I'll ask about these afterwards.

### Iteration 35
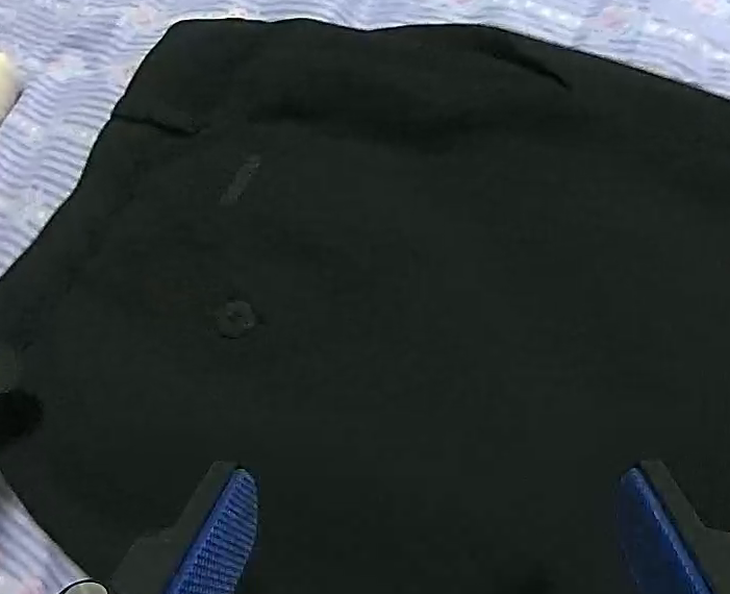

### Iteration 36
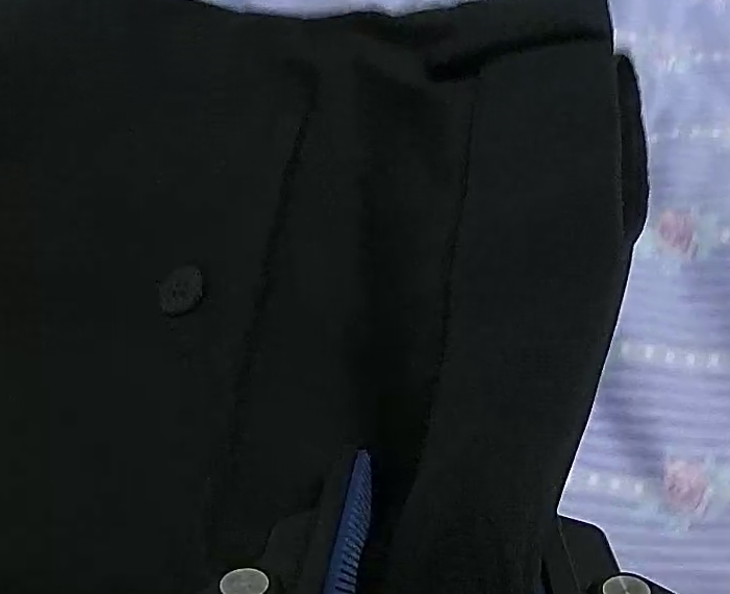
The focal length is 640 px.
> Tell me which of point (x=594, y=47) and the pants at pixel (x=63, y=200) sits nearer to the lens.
point (x=594, y=47)
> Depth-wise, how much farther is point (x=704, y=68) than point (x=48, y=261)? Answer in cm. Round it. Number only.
7
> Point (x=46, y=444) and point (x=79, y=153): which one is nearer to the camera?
point (x=46, y=444)
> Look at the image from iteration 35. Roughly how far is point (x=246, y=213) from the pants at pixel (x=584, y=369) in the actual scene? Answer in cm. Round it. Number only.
14
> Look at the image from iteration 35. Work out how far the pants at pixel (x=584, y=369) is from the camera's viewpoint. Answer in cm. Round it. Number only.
20
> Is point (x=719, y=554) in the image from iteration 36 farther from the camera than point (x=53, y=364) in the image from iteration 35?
No
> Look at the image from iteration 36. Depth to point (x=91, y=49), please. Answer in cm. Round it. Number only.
21
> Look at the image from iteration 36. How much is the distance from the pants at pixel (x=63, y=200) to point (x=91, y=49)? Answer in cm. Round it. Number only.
6
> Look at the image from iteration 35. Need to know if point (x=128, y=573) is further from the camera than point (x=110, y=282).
No
